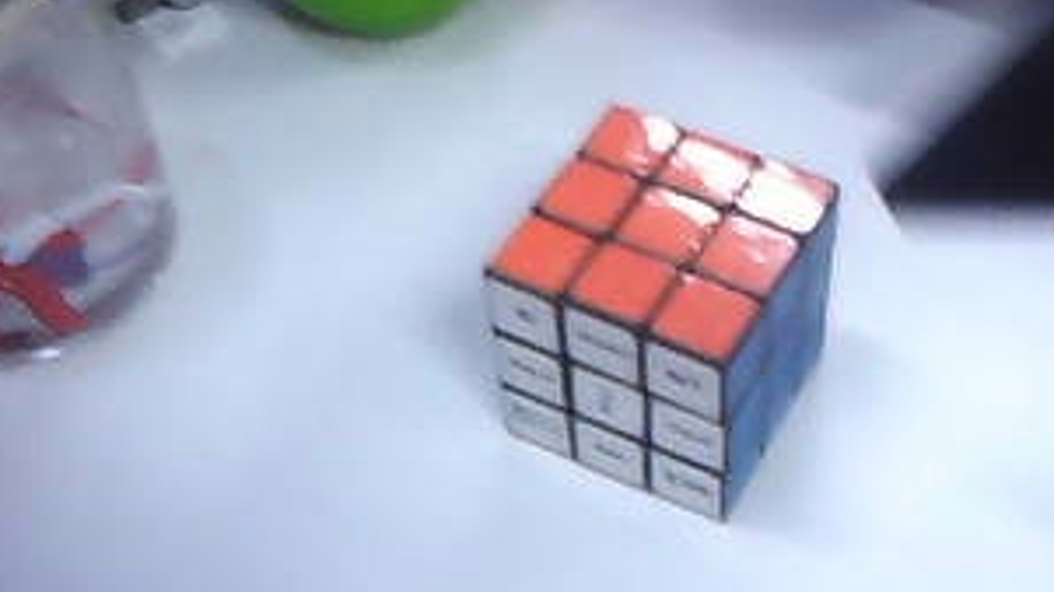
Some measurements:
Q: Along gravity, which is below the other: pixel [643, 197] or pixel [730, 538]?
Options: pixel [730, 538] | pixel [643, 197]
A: pixel [730, 538]
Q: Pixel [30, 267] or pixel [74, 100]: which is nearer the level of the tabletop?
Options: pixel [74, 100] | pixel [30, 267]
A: pixel [30, 267]
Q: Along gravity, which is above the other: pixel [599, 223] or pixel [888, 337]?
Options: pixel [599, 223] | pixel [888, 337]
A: pixel [599, 223]
